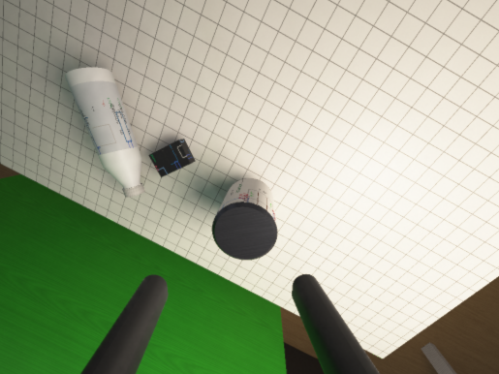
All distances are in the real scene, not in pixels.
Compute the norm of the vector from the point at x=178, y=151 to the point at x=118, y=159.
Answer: 8.1 cm
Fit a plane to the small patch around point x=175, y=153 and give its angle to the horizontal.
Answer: 0°
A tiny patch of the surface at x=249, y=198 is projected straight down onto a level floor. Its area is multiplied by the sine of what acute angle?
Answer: 1°
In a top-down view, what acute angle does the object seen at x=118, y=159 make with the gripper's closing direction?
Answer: 78°
